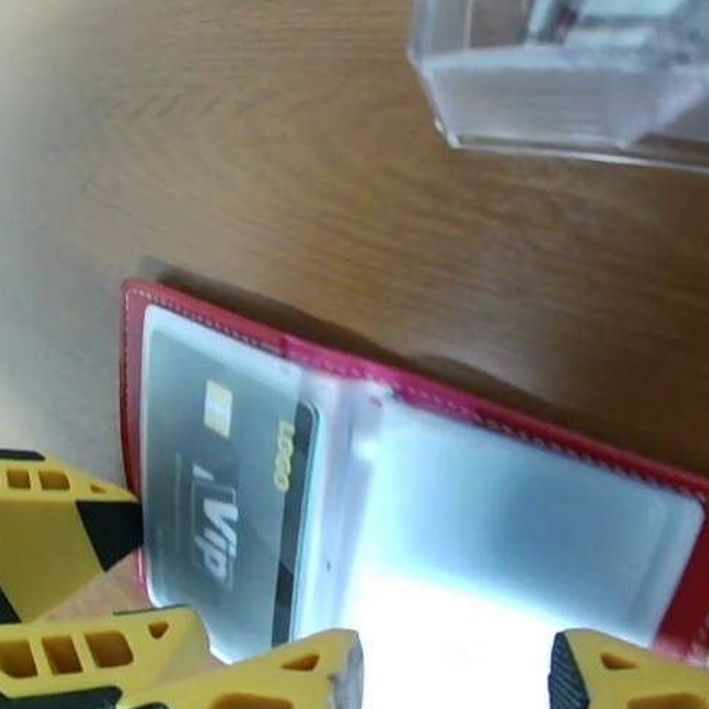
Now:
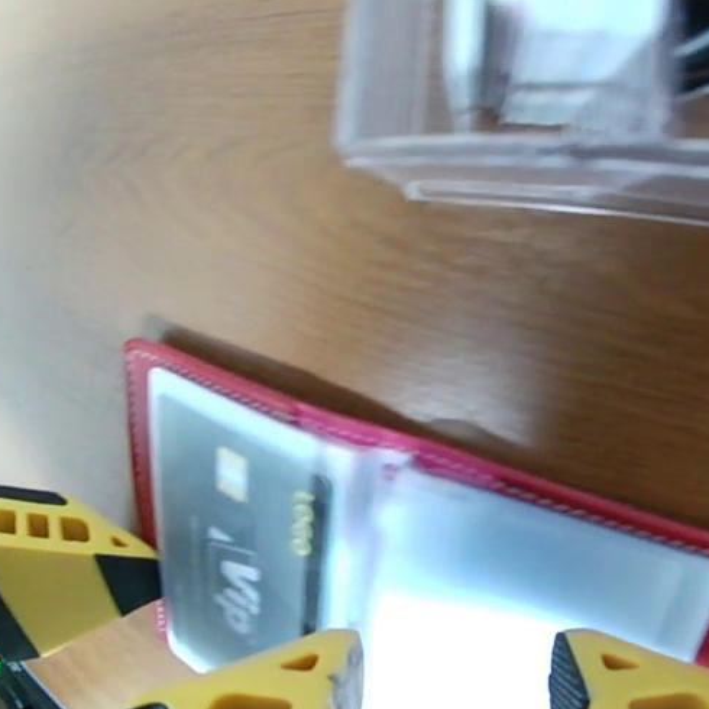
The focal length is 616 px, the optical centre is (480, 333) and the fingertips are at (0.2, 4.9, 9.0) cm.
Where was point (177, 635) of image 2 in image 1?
[155, 584]
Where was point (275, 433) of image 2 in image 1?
[263, 364]
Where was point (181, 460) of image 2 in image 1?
[169, 397]
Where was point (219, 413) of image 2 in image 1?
[209, 346]
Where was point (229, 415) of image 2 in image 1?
[219, 348]
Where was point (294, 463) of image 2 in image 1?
[279, 393]
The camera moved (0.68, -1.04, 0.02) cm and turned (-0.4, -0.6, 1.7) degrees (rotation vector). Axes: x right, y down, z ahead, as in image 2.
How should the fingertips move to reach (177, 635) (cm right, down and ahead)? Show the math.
Same point in image 1: (155, 584)
Lens distortion: too large to triangulate
Depth by eye ≈ 15.1 cm
Right of the camera ≈ -9.3 cm
Down from the camera ≈ 9.2 cm
Offset = (right, down, depth) − fingertips = (-9.3, 9.2, 15.1) − (0.2, 4.9, 9.0) = (-9.5, 4.3, 6.1) cm
Would closing now pinch that exact spot? no
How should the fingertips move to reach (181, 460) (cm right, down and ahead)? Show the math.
Same point in image 1: (169, 397)
Lens distortion: too large to triangulate
Depth by eye ≈ 13.3 cm
Right of the camera ≈ -7.3 cm
Down from the camera ≈ 3.1 cm
Offset = (right, down, depth) − fingertips = (-7.3, 3.1, 13.3) − (0.2, 4.9, 9.0) = (-7.5, -1.8, 4.3) cm
Would closing now pinch that exact spot? no
